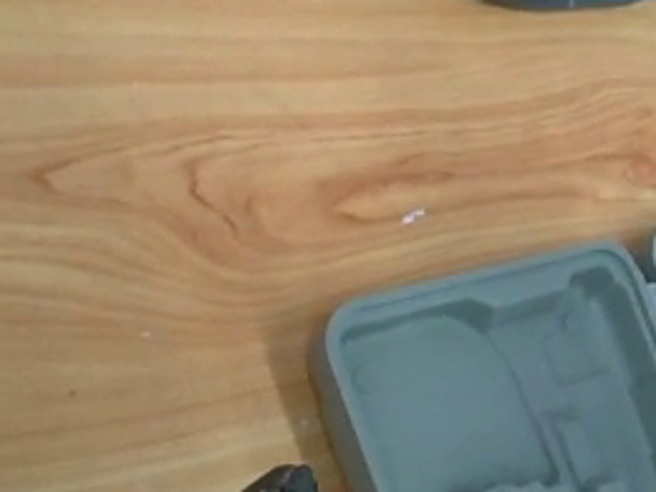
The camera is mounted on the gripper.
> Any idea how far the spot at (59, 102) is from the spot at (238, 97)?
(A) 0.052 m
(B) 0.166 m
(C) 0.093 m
(A)
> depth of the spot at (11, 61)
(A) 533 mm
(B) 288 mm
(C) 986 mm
(B)
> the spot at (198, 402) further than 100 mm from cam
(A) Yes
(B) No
(A)
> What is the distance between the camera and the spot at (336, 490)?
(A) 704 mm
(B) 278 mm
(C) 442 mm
(B)
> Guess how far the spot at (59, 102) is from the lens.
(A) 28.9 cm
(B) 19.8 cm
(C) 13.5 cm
(A)
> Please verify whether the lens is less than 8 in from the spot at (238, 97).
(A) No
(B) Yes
(A)
